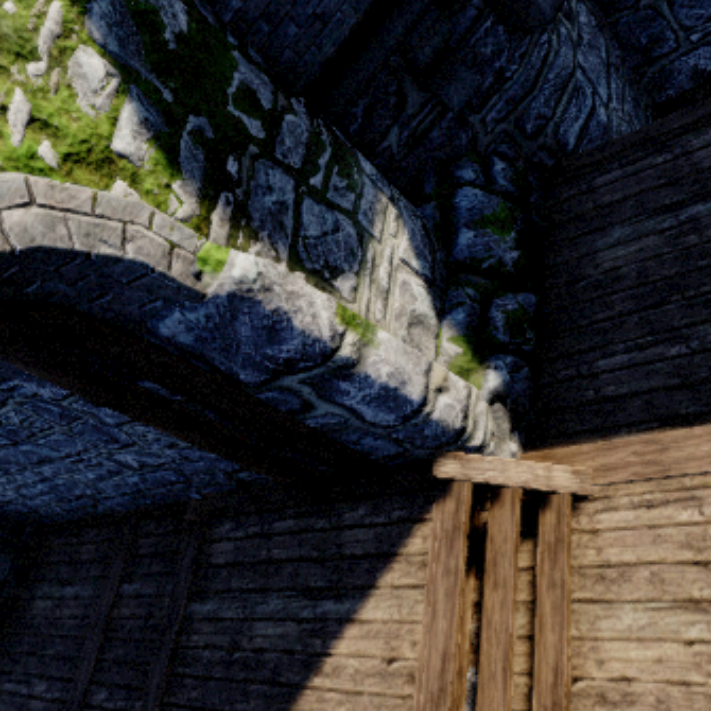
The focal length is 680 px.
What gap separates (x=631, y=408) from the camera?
181 inches

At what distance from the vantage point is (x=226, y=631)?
5595 millimetres

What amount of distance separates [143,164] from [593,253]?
11.8 ft

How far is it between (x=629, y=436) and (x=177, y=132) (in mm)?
3393

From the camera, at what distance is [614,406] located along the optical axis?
470 cm

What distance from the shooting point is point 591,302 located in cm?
526

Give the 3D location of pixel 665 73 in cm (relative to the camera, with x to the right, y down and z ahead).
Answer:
(380, -341, 810)

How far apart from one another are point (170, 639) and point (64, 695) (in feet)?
9.03

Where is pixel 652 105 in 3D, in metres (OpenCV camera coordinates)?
(3.83, -3.18, 8.51)

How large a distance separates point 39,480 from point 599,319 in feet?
20.7

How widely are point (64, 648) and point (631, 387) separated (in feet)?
23.6

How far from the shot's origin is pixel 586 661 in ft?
13.2

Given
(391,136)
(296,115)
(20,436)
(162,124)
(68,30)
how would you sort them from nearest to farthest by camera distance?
(68,30) → (162,124) → (296,115) → (391,136) → (20,436)

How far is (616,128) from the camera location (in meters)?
7.12

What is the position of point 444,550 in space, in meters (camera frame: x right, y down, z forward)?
(0.61, 1.31, 4.44)

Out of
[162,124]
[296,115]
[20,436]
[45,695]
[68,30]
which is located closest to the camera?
[68,30]

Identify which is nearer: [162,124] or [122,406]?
[162,124]

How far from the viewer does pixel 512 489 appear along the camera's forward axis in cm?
455

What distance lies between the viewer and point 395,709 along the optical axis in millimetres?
4182

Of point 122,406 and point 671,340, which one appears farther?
point 671,340

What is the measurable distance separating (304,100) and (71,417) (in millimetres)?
3242

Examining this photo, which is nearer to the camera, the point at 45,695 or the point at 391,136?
the point at 391,136

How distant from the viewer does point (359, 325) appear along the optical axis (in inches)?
159
